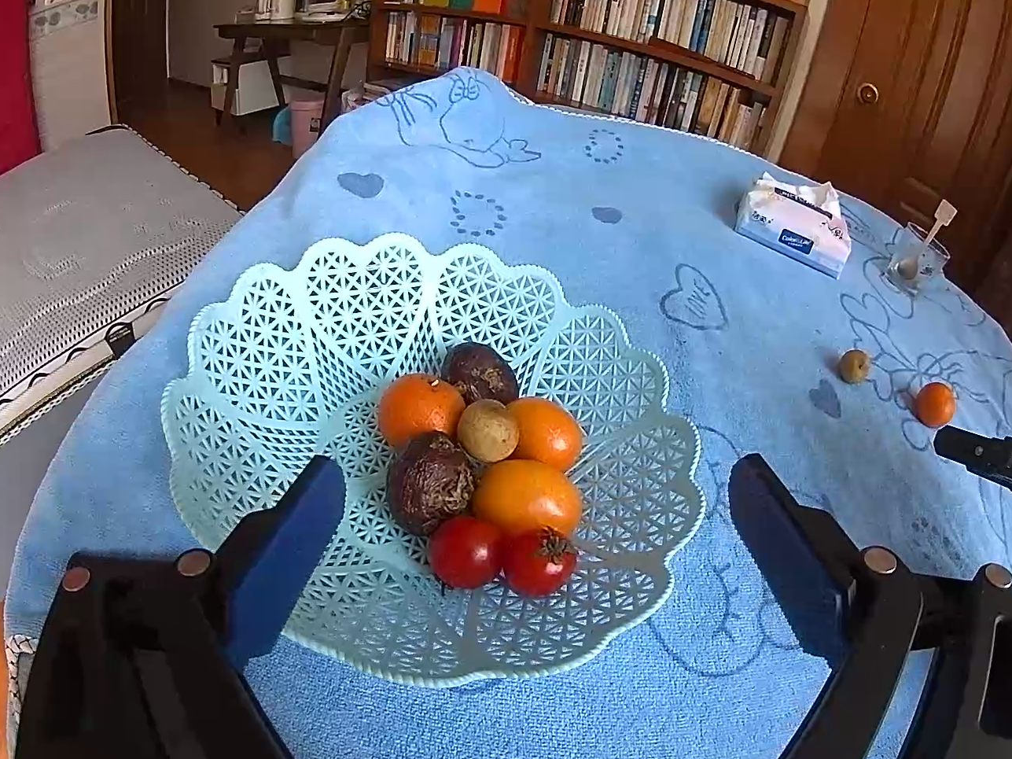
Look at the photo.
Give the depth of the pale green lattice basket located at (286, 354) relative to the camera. From where the picture was taken, the pale green lattice basket located at (286, 354) is about 0.207 metres away.
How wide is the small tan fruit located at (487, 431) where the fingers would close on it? In reality, the small tan fruit located at (487, 431) is 0.024 metres wide.
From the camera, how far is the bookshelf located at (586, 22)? The bookshelf located at (586, 22) sits 1.331 metres from the camera.
